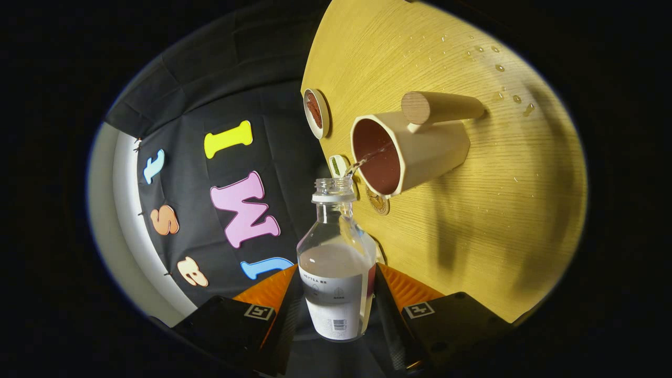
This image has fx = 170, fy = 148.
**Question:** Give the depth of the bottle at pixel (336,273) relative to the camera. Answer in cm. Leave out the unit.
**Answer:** 10.3

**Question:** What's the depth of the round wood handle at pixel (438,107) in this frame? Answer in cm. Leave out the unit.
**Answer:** 6.9

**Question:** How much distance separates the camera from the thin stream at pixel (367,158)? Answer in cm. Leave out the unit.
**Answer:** 17.1

